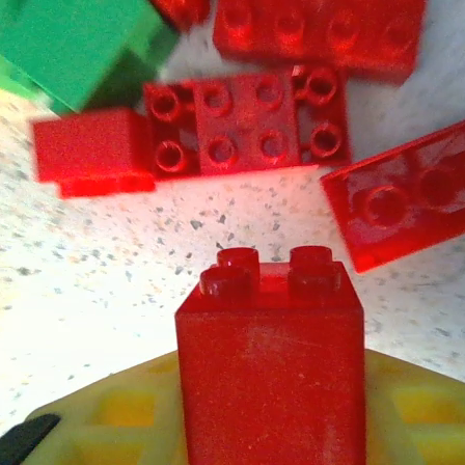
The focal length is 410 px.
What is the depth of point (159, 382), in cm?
7.3
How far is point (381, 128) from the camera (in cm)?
14.2
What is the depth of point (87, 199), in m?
0.15
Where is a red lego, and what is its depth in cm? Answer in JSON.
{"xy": [354, 19], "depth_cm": 12.0}
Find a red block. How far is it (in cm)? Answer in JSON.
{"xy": [271, 332], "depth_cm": 6.6}
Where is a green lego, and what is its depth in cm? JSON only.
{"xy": [86, 38], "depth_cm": 11.7}
